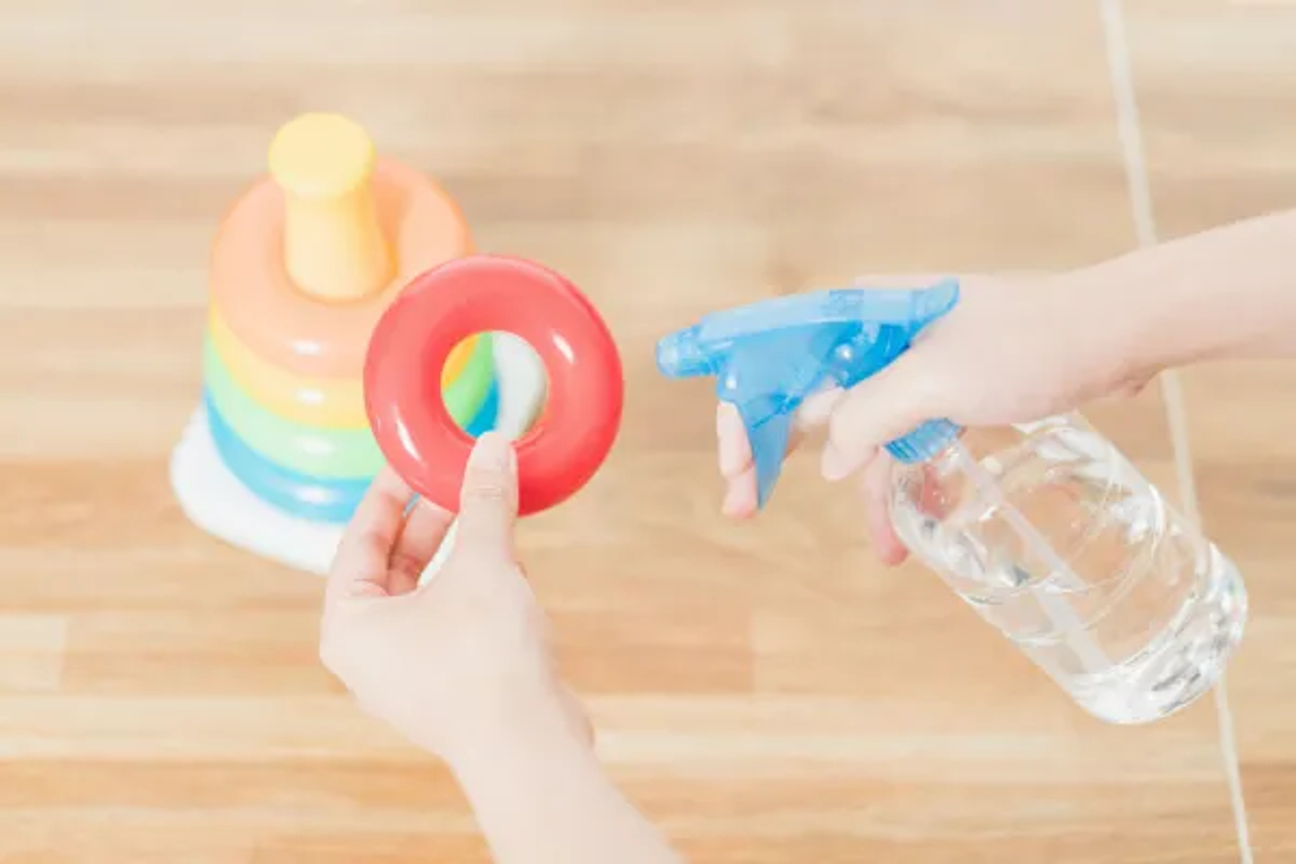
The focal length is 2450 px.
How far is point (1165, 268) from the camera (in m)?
0.780
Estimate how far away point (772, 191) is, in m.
1.055
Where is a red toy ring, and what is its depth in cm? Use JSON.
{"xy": [523, 318], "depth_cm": 85.8}
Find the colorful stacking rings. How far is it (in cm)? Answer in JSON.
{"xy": [325, 320], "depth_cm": 91.1}
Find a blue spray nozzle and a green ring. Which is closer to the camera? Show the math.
Blue spray nozzle: pixel (806, 359), depth ≈ 77.8 cm
Green ring: pixel (331, 439), depth ≈ 94.0 cm
Depths: 77.8 < 94.0
Closer: blue spray nozzle
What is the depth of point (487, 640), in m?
0.747
